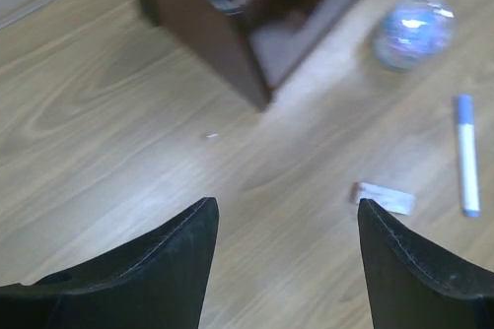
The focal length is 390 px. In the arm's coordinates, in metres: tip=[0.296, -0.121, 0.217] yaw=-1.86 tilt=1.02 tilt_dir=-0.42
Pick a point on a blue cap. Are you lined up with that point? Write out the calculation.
Blue cap: at (463, 99)
Where the gripper would land if lowered vertically: (249, 209)
Offset right in the image ~ 0.214 m
Offset up in the image ~ 0.109 m
Image right, in the arm's axes = (cos(yaw), sin(yaw)) = (cos(-1.86), sin(-1.86)) = (-0.285, -0.958)
Image up, in the arm's axes = (-sin(yaw), cos(yaw)) = (0.958, -0.285)
Move = offset right * image right + offset up * image up = 0.214 * (-0.285, -0.958) + 0.109 * (0.958, -0.285) = (0.043, -0.236) m
New position = tip + move = (0.296, -0.121) + (0.043, -0.236) = (0.339, -0.357) m
Distance to move = sqrt(0.043**2 + (-0.236)**2) = 0.240 m
Lined up (within 0.02 m)? 0.240 >= 0.02, so no
